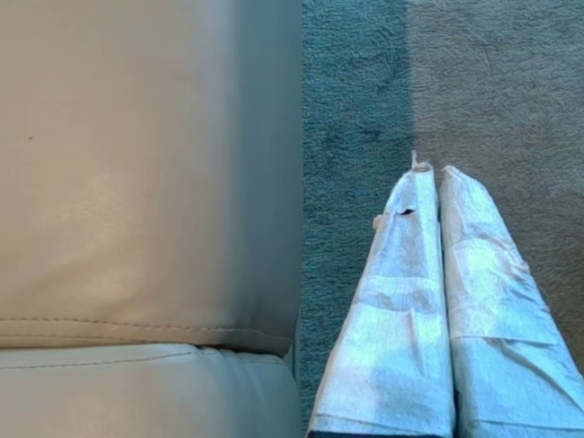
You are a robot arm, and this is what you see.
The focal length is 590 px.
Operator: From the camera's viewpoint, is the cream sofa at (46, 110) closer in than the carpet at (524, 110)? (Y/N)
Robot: Y
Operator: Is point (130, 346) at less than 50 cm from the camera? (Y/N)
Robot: Y
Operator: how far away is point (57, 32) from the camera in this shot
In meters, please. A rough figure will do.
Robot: About 0.29 m
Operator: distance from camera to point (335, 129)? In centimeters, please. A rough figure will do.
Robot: About 72 cm
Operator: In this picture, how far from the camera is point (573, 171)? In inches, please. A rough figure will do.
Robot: About 26 in
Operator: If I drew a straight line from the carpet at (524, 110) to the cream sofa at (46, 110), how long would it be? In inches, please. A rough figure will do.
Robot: About 23 in
